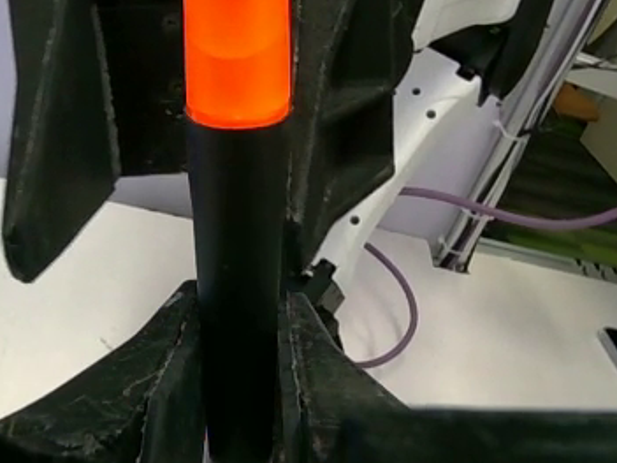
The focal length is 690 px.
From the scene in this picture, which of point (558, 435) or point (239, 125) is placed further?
point (239, 125)

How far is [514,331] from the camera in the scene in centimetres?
80.1

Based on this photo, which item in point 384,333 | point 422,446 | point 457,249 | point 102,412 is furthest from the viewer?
point 457,249

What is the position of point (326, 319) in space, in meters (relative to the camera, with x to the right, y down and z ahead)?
(0.013, 0.067, 0.529)

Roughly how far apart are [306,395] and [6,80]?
2.386ft

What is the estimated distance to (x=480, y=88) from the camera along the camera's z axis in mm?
535

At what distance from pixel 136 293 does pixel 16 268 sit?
535 mm

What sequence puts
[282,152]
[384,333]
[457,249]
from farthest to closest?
[457,249] → [384,333] → [282,152]

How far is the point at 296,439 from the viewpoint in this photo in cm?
3.4

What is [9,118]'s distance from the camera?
0.740 m

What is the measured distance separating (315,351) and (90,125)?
10.2cm

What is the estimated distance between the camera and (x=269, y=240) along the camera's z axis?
109 mm

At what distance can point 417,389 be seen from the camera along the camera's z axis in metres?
0.672

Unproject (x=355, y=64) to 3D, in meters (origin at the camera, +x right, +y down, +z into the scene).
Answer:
(0.012, -0.044, 0.185)

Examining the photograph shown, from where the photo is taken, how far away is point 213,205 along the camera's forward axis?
4.06 inches

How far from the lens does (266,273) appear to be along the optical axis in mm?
111

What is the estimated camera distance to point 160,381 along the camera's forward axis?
0.299 feet

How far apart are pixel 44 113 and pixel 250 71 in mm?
73

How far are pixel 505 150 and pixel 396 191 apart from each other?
0.981 feet

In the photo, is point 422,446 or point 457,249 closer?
point 422,446

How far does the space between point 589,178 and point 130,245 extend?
11.287ft

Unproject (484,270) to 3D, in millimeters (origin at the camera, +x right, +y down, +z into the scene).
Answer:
(223, 49, 895)
